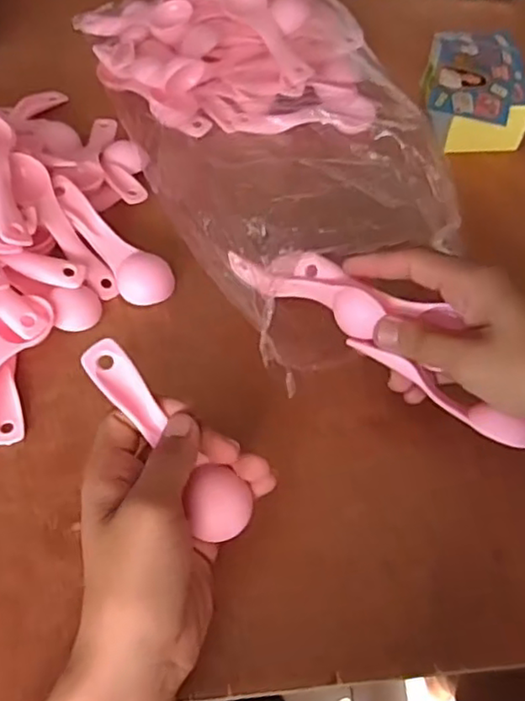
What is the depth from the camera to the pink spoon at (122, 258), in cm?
43.0
